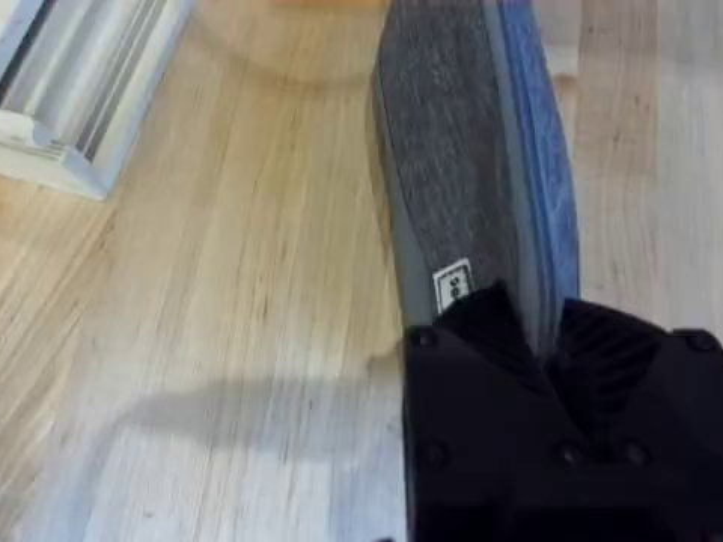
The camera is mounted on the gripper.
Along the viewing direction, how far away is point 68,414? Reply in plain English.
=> Roughly 257mm from the viewpoint.
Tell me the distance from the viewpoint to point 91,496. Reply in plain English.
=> Around 247mm.
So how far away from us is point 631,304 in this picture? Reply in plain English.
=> About 270mm.
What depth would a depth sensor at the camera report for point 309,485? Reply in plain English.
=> Roughly 247mm.
